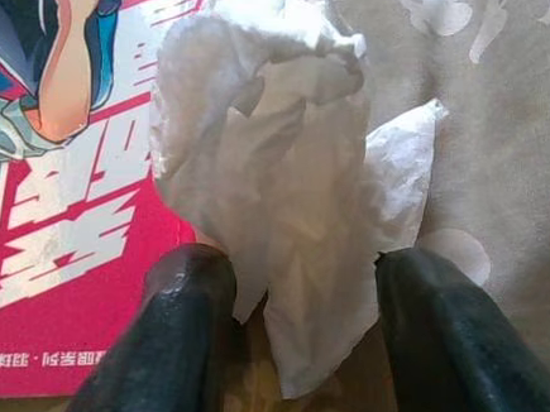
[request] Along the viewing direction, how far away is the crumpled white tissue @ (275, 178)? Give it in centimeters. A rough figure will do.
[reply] 9cm
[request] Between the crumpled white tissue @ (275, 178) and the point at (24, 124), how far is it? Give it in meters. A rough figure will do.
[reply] 0.08m
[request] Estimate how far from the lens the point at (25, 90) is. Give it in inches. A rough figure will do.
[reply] 5in
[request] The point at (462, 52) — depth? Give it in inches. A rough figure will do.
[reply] 5in
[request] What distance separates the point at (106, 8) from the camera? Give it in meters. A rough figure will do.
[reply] 0.14m
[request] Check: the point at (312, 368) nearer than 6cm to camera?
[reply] nope
